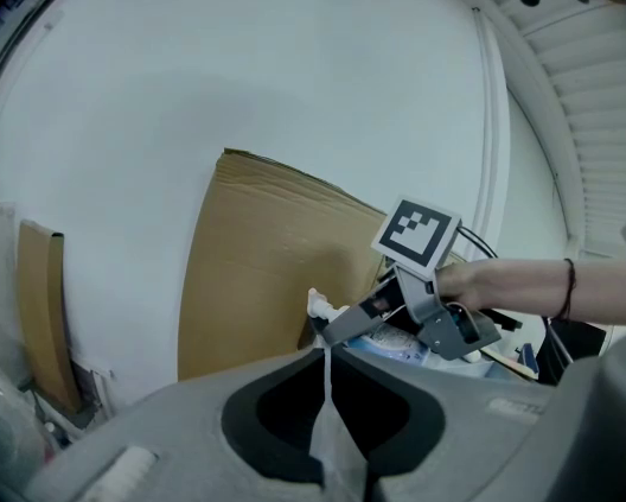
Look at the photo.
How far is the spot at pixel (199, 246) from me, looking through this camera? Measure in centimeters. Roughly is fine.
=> 25 cm
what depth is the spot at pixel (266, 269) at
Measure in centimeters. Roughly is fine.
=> 27 cm
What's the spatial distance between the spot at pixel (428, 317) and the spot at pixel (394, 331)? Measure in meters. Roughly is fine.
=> 0.05 m
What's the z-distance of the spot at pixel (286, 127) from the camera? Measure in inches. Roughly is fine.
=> 11 in
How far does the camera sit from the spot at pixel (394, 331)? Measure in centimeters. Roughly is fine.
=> 17 cm
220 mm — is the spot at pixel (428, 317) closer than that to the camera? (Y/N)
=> Y
